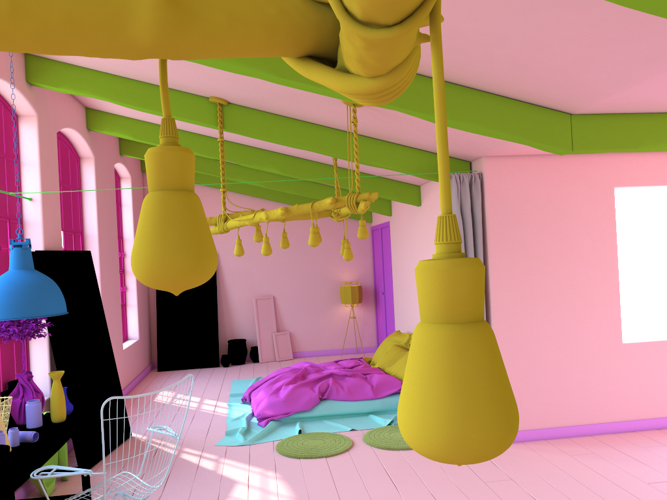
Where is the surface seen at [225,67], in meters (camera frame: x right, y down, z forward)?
(-0.74, -1.30, 3.96)

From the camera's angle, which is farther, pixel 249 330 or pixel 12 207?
pixel 249 330

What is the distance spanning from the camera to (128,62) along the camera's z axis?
5248mm

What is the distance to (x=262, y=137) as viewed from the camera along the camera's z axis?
5933 mm

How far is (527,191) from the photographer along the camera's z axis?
5.94 metres

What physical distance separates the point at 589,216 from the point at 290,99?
3.31 m

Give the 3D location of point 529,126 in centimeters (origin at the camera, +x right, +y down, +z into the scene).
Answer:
(141, -94, 416)

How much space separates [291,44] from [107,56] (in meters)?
0.21

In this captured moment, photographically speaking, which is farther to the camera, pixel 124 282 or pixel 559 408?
pixel 124 282

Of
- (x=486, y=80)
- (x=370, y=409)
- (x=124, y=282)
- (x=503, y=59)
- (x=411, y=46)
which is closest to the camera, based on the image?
(x=411, y=46)

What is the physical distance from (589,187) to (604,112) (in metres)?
1.97

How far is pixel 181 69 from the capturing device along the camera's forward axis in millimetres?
5107

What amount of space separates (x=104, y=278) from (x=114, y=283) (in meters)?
0.55

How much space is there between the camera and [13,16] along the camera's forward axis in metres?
0.55

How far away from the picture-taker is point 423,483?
16.3ft

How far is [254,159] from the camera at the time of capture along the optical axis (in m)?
7.90

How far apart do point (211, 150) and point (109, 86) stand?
2.18 m

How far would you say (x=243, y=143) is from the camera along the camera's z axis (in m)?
7.83

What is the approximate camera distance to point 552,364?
5.96 m

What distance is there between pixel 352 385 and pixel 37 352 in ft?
11.8

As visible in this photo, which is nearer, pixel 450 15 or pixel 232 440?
pixel 450 15

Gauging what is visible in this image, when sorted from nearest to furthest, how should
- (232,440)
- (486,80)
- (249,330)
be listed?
(486,80), (232,440), (249,330)

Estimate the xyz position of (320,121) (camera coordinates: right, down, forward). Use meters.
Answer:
(-0.14, -1.37, 5.87)
